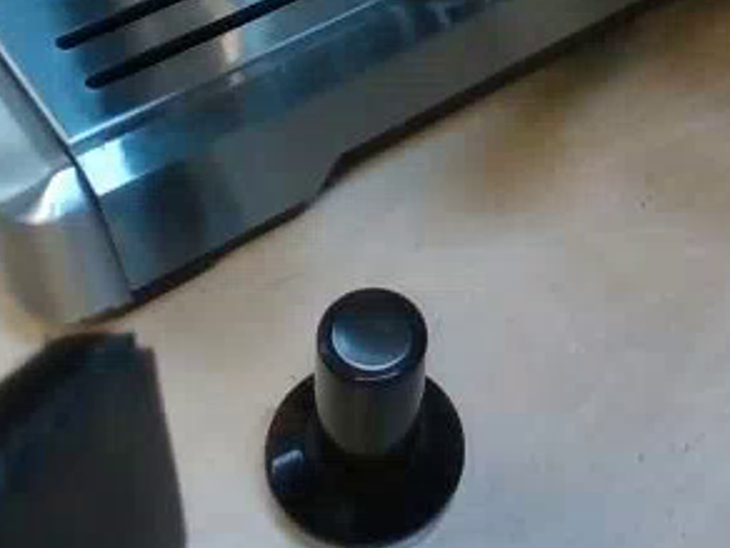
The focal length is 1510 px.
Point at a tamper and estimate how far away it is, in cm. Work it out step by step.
Position in the image: (368, 439)
Opposite edges: (299, 388), (462, 469)
Apparent span = √((462 − 299)² + (469 − 388)²) = 182 px
True span ≈ 4.7 cm
Distance from the camera = focal length × true span / apparent span = 1510 × 4.7 / 182 = 39.0 cm
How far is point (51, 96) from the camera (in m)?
0.382
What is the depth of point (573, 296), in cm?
43.0
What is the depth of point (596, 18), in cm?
46.8
